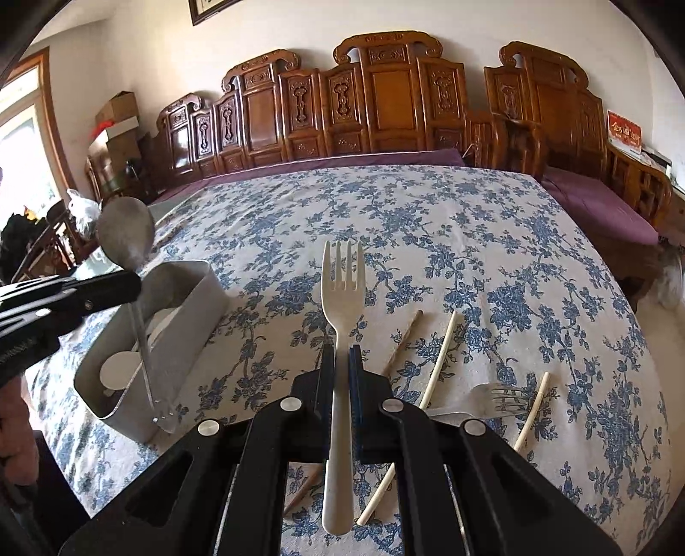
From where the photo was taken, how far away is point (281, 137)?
121.6cm

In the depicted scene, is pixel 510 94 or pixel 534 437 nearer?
pixel 534 437

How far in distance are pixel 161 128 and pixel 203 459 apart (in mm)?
2221

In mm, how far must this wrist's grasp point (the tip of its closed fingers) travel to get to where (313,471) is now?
93

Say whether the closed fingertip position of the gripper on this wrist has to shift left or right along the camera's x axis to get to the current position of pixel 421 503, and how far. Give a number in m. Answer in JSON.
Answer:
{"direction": "right", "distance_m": 0.017}

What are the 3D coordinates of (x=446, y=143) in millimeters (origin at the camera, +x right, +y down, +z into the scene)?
(485, -667, 1007)

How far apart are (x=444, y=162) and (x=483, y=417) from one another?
98.7 centimetres

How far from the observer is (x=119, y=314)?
0.776ft

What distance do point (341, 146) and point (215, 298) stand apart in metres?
1.15

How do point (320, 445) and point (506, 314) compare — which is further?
point (506, 314)

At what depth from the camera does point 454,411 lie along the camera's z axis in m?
0.16

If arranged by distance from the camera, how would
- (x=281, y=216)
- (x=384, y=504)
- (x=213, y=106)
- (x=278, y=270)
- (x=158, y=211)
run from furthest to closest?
(x=213, y=106) > (x=158, y=211) > (x=281, y=216) > (x=278, y=270) > (x=384, y=504)

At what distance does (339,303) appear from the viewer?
0.474 feet

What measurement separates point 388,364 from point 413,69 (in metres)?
1.29

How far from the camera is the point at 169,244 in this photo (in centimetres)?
46.7

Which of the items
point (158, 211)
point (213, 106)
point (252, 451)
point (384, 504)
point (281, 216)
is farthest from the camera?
point (213, 106)

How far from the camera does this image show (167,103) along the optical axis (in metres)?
1.24

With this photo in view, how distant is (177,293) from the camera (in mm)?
317

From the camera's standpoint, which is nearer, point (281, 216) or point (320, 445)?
point (320, 445)

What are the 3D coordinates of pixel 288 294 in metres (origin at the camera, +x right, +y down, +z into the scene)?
(-0.058, 0.006, 0.290)

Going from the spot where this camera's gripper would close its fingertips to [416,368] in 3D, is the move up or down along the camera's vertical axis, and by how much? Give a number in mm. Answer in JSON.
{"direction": "down", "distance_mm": 28}

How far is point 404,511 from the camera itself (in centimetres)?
4.4

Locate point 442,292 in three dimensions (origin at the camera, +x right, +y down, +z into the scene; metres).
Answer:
(0.104, 0.004, 0.255)

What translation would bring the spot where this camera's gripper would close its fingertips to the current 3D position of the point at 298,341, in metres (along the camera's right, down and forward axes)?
(-0.041, 0.012, 0.110)

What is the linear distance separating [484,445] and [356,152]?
1310mm

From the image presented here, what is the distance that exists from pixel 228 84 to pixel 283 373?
1.67m

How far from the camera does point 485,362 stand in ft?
0.61
